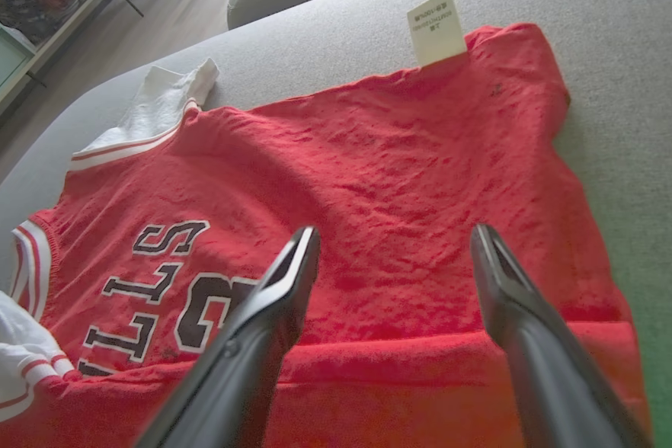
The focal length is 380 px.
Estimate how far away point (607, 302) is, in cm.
12.5
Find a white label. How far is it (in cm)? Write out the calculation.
Pixel: (433, 24)
Opposite edges: (426, 1), (444, 59)
Size in pixels = sqrt((444 - 426)^2 + (59 - 1)^2) = 61 px
Actual size: about 3.1 cm
Distance = focal length * actual size / size in pixels = 380 * 3.1 / 61 = 19.3 cm
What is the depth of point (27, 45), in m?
1.81
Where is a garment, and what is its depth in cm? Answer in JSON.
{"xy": [399, 157], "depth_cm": 19.5}
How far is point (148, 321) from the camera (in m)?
0.22
